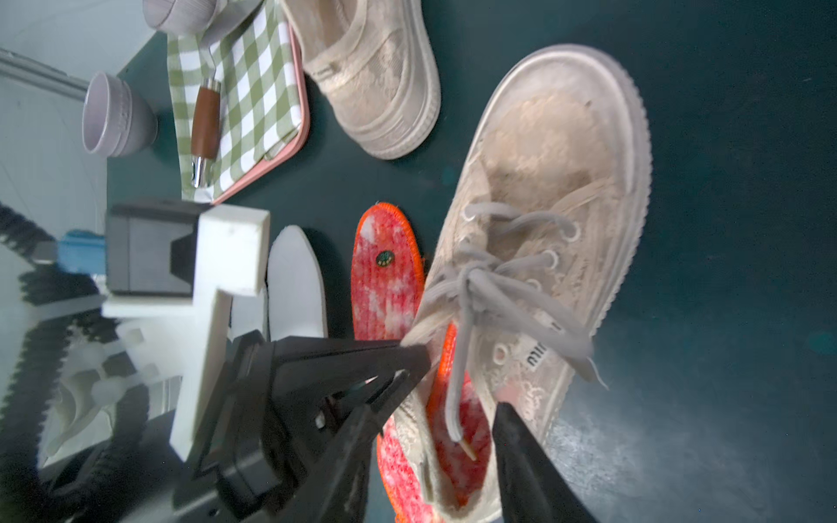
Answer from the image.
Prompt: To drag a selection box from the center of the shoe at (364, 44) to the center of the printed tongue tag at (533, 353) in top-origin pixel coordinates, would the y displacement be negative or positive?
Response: positive

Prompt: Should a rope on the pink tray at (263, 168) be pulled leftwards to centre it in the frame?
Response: no

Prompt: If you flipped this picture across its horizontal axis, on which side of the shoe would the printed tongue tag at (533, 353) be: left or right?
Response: right

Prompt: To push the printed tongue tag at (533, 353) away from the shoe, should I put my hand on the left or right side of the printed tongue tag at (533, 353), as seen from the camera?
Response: left

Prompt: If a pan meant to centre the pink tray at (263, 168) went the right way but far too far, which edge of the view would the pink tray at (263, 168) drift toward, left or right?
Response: right

